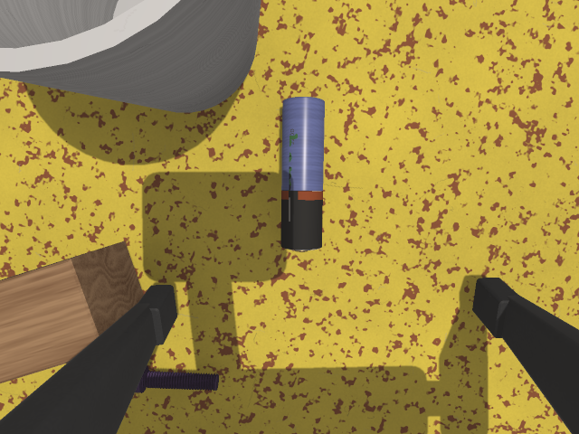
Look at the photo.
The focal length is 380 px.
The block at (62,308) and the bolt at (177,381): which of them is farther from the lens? The bolt.
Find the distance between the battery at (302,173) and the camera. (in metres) 0.124 metres.
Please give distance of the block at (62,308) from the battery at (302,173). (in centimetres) 8.0 centimetres.
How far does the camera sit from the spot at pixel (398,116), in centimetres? 13.6 centimetres.
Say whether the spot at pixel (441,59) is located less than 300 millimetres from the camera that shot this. Yes.
